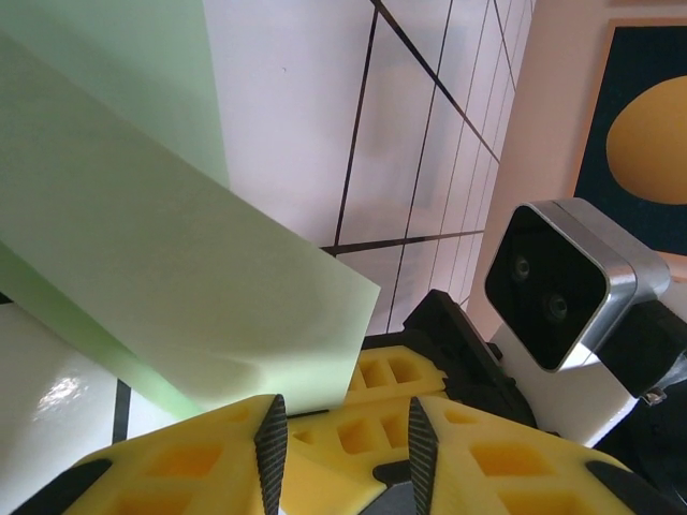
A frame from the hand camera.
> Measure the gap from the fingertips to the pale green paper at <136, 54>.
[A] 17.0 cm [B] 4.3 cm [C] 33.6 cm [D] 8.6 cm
[D]
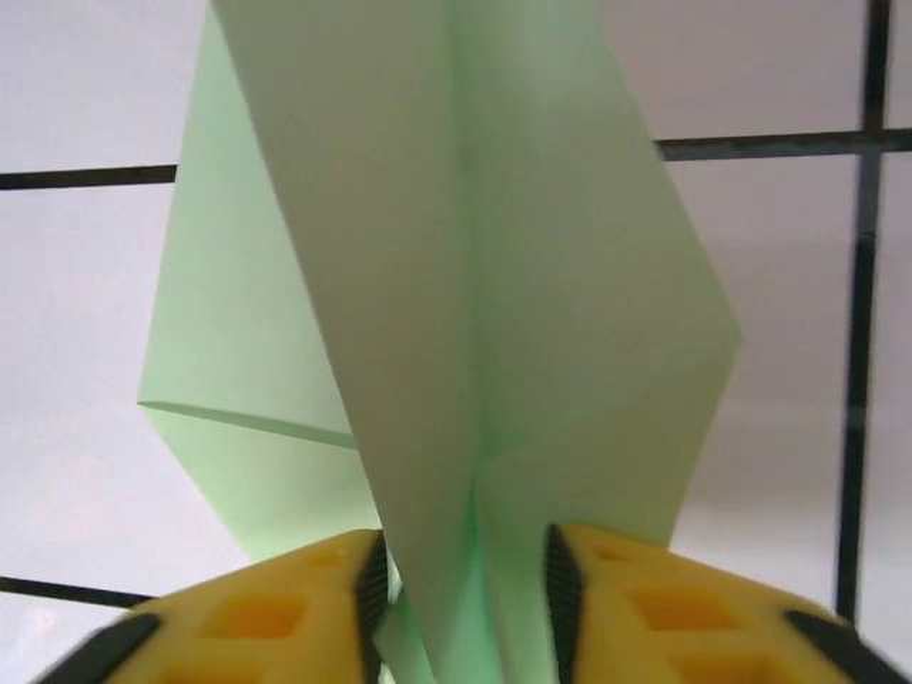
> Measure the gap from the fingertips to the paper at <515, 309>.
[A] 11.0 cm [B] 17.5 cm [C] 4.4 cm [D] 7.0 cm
[C]
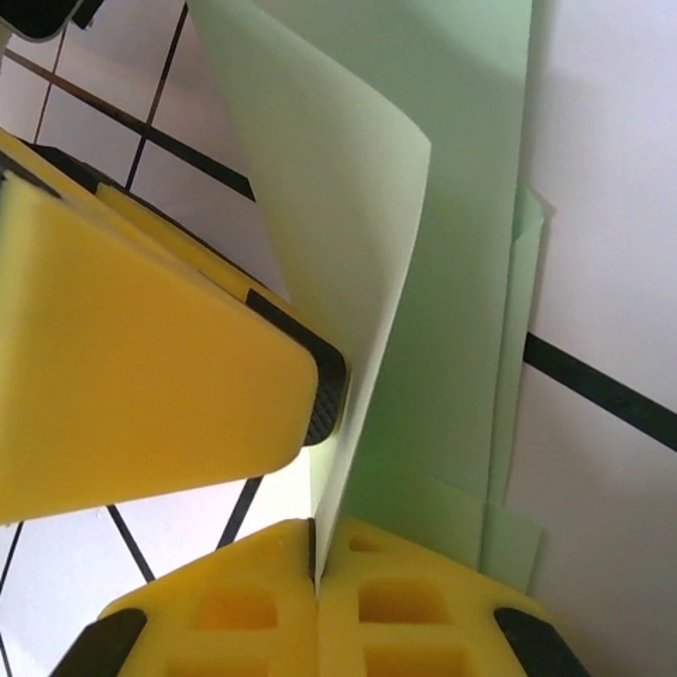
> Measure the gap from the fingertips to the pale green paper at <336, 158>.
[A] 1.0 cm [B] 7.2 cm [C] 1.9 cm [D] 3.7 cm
[B]
